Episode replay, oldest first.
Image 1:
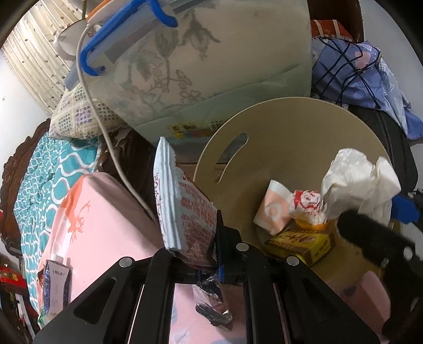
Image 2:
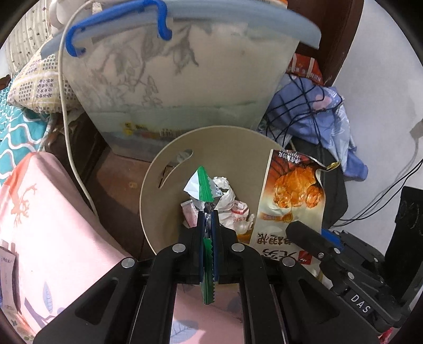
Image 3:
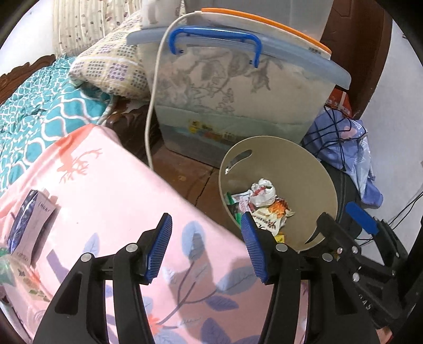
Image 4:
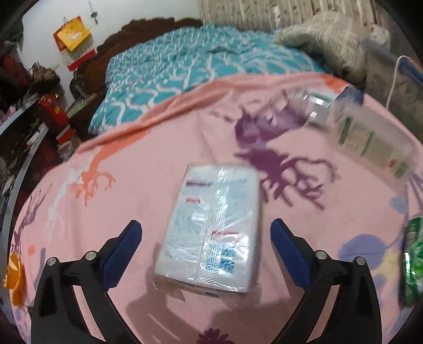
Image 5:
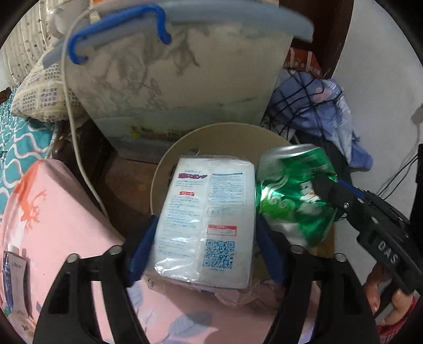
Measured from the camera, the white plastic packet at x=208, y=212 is 3.9 in away.
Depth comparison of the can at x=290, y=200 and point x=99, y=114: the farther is point x=99, y=114.
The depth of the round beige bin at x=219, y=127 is 9.1 in.
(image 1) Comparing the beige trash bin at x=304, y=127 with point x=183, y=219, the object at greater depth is the beige trash bin at x=304, y=127.
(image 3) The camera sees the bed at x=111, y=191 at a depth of 8.0 in.
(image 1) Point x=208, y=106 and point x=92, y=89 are 10.0 in apart.
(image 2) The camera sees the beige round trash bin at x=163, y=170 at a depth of 8.6 in.
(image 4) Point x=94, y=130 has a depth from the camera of 16.6 in.
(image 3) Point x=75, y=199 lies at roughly 7.6 in from the camera.
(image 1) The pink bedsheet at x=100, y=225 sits 7.4 in from the camera.
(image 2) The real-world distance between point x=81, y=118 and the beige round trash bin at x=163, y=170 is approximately 13.5 in.
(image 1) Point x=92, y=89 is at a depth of 9.4 in.
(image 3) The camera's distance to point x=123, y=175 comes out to 8.6 in.
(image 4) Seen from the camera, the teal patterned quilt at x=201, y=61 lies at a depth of 24.9 in.
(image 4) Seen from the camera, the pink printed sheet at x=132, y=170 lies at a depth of 8.5 in.
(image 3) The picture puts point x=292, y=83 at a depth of 8.2 in.
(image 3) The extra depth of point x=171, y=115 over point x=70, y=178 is 6.8 in.
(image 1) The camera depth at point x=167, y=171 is 2.5 in.
